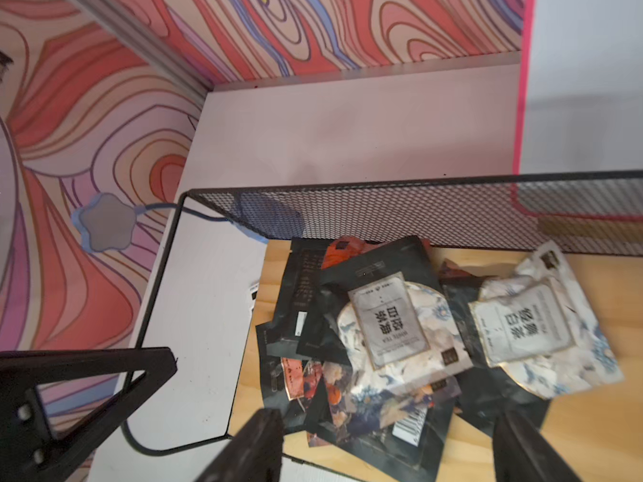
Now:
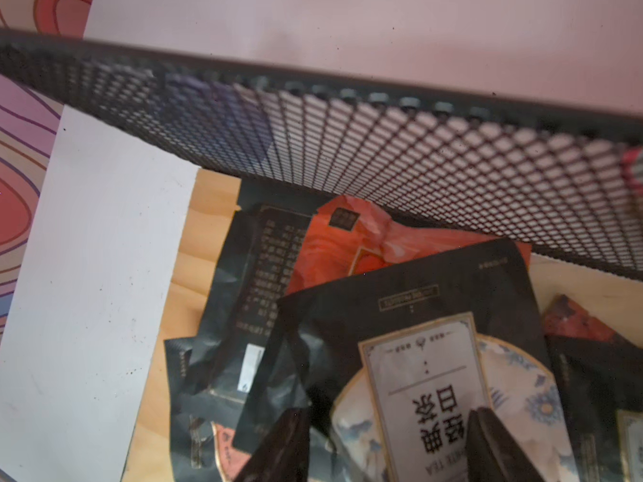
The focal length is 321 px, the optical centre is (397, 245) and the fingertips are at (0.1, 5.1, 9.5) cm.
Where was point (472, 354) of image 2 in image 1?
[403, 291]
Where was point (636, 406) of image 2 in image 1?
[475, 299]
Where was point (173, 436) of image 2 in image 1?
[261, 378]
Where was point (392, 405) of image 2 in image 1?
[365, 316]
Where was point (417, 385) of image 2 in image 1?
[377, 307]
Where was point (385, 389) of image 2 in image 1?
[361, 309]
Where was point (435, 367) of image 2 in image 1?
[385, 299]
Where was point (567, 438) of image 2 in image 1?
[455, 325]
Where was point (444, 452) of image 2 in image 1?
[392, 333]
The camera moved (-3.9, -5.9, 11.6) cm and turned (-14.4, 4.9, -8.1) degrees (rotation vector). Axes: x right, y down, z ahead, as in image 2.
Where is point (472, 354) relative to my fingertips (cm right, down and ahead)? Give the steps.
Match in image 1: (403, 291)
Lens distortion: small
Without the rotation = (403, 291) rotated by (14.4, -4.9, 8.1) degrees = (375, 209)
Shift in y = 209 - 354 = -145 px
Pixels from centre = 209 - 245 = -36 px
Depth = (focal length * move down - pixels from centre * move ahead) / shift = (321 * (-5.9) - (-36) * 11.6) / (-145) = (-1893.9 - (-417.6)) / (-145) = -1476.3 / (-145) = 10.2 cm
Right of the camera ≈ 2.4 cm
Down from the camera ≈ 3.2 cm
Offset = (right, down, depth) - fingertips = (2.4, 3.2, 10.2) - (0.1, 5.1, 9.5) = (2.3, -1.9, 0.7) cm
Would the fingertips close on that exact spot? maybe
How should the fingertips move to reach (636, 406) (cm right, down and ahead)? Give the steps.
Match in image 1: (475, 299)
Lens distortion: small
Without the rotation = (475, 299) rotated by (14.4, -4.9, 8.1) degrees = (443, 226)
Shift in x = 443 - 636 = -193 px
Pixels from centre = 443 - 397 = 46 px
Depth = (focal length * move right - pixels from centre * move ahead) / shift = (321 * (-3.9) - 46 * 11.6) / (-193) = (-1251.9 - 533.6) / (-193) = -1785.5 / (-193) = 9.3 cm
Right of the camera ≈ 7.0 cm
Down from the camera ≈ 4.3 cm
Offset = (right, down, depth) - fingertips = (7.0, 4.3, 9.3) - (0.1, 5.1, 9.5) = (6.9, -0.8, -0.2) cm
Would the fingertips close on that exact spot? no
